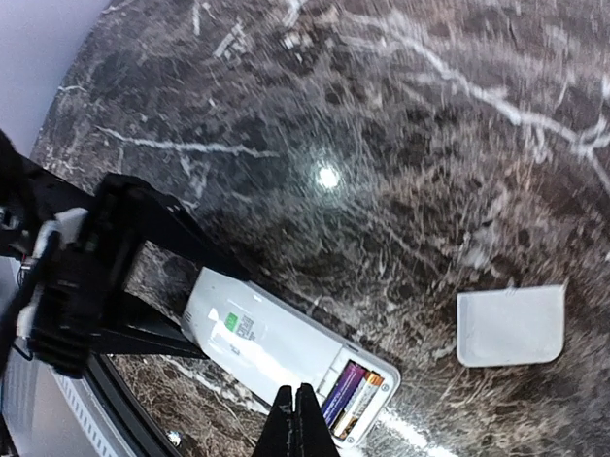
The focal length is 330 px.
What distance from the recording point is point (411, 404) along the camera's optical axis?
0.156 m

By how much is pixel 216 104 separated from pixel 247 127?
4.5cm

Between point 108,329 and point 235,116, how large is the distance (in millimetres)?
174

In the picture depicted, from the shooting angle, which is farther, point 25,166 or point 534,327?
point 25,166

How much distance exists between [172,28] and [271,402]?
377mm

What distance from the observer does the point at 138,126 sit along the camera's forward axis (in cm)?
29.7

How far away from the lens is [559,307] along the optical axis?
0.125 m

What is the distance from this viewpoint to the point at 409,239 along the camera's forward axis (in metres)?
0.173

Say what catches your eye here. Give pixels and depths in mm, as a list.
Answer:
- remote (275, 345): 177 mm
- batteries (354, 397): 156 mm

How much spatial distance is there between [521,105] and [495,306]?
0.368 ft

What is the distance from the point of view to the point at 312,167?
0.204m

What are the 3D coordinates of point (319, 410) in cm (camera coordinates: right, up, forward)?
(0.4, -4.6, 7.5)

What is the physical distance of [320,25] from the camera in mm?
220

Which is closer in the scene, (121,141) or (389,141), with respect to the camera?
(389,141)

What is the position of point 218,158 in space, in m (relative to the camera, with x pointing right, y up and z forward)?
(-0.065, 0.052, 0.240)

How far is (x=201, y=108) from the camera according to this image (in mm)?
259

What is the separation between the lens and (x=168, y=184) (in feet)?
0.854

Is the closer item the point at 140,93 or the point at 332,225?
the point at 332,225
